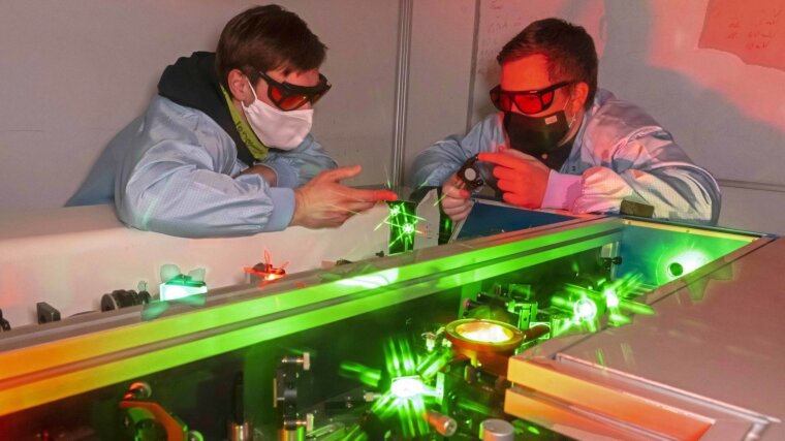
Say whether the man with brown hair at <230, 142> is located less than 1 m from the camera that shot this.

Nope.

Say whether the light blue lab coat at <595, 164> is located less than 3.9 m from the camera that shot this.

Yep.

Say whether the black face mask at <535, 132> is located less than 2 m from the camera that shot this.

Yep.

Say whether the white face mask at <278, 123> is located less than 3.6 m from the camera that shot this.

Yep.

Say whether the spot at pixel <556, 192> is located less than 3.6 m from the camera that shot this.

Yep.

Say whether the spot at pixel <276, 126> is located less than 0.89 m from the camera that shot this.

Nope.

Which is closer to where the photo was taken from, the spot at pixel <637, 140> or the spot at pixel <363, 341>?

The spot at pixel <363, 341> is nearer the lens.

